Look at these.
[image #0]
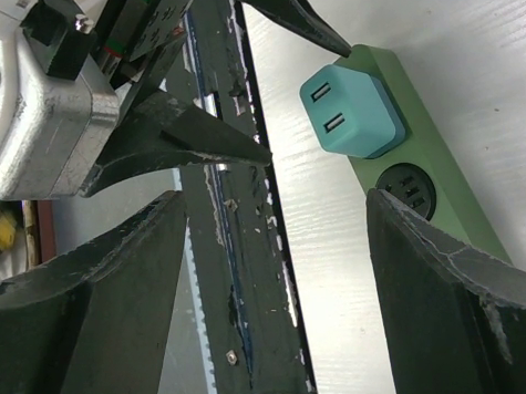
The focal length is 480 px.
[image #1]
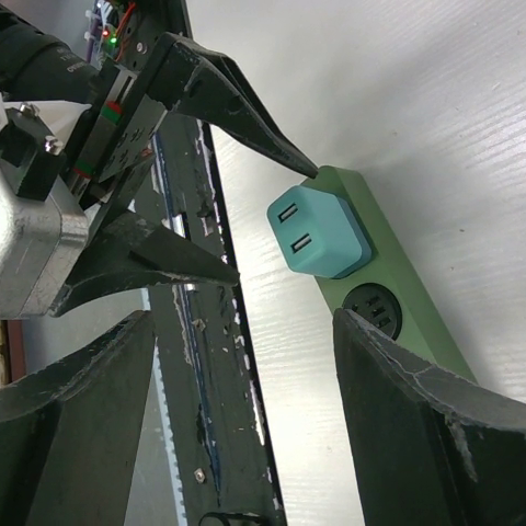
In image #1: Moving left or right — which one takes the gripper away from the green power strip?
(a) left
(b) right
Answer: a
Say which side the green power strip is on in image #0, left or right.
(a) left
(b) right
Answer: b
